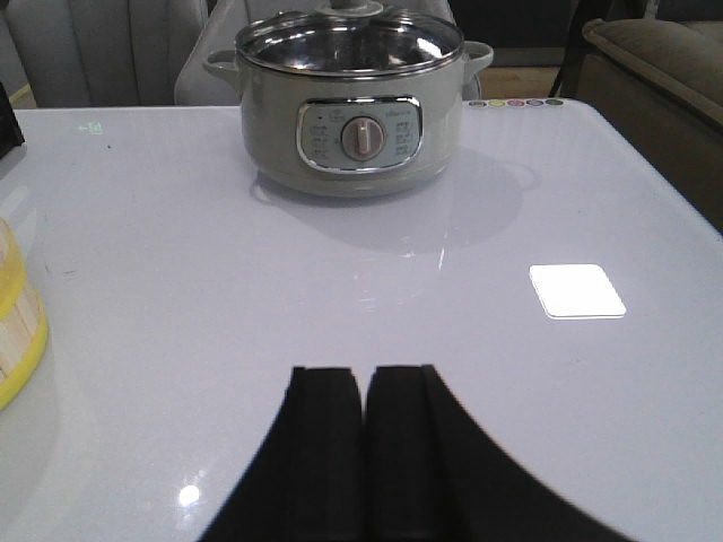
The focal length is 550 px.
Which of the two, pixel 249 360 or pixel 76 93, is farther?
pixel 76 93

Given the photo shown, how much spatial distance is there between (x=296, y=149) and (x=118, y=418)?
11.35 inches

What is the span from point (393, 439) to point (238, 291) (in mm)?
391

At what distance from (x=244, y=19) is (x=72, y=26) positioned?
28.38 inches

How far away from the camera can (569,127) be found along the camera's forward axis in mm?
755

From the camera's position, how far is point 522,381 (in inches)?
15.33

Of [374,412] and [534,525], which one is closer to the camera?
[534,525]

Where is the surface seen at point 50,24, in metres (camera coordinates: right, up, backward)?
(-0.733, 0.557, -1.337)

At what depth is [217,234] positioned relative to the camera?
1.803 feet

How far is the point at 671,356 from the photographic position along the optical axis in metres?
0.415

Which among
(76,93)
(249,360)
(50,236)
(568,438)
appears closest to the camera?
(568,438)

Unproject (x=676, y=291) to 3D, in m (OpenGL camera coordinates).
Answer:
(0.269, -0.029, -0.475)

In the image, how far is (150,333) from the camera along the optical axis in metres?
0.437

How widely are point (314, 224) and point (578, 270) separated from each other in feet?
0.831

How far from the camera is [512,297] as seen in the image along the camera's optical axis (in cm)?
46.2

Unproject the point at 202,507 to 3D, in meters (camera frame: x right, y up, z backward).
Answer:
(-0.089, -0.143, -0.322)

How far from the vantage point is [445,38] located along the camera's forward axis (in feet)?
1.917

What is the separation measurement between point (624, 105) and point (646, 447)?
49.53 inches

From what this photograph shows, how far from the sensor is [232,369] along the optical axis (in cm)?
40.4

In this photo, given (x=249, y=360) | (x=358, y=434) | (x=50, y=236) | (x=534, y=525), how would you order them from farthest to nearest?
(x=50, y=236) > (x=249, y=360) > (x=358, y=434) > (x=534, y=525)

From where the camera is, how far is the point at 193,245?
1.750ft

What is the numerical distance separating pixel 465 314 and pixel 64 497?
0.297 meters

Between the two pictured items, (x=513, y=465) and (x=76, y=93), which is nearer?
(x=513, y=465)
